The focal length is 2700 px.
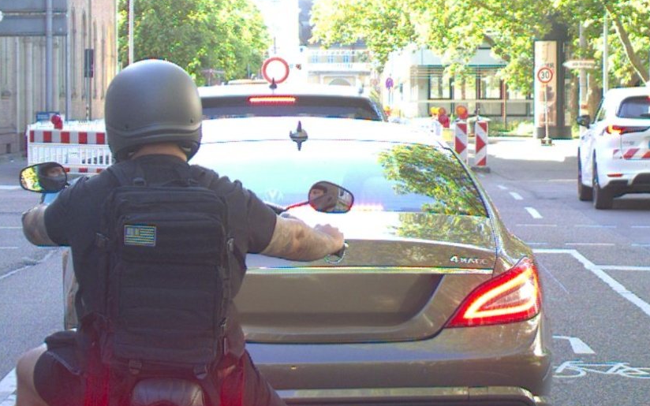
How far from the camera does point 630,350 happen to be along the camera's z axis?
16.4 m

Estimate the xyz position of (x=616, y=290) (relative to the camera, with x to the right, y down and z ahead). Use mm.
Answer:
(2330, 695, 21609)

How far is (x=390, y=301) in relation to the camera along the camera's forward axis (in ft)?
32.0

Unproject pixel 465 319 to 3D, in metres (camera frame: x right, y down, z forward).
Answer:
(0.50, 0.42, 9.66)

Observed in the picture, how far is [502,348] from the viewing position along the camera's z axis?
9.74 metres

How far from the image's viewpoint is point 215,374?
678cm

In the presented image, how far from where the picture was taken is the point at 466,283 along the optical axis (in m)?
9.71

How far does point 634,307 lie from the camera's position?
1999cm

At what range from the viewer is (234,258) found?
6.73 meters

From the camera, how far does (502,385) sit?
981 cm

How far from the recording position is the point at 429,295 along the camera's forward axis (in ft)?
31.5
